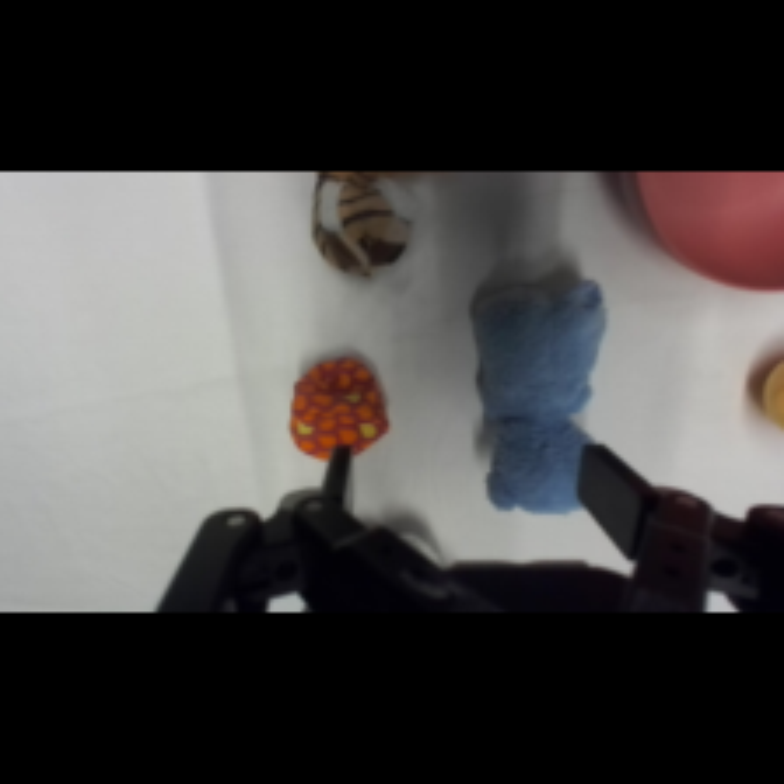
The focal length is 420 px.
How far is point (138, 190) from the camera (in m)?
0.28
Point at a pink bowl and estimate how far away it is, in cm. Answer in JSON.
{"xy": [719, 218], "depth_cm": 26.6}
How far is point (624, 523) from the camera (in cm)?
12.1
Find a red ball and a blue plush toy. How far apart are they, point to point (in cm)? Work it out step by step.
Red ball: at (337, 407), depth ≈ 28.7 cm
Blue plush toy: at (537, 390), depth ≈ 26.0 cm
Gap across the image ≈ 12.6 cm
Depth gap = 28.7 - 26.0 = 2.7 cm
Distance = sqrt(gap across the image^2 + depth gap^2) = sqrt(12.6^2 + 2.7^2) = 12.9 cm
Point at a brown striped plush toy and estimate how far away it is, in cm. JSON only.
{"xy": [362, 218], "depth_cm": 23.2}
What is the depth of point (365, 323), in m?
0.30
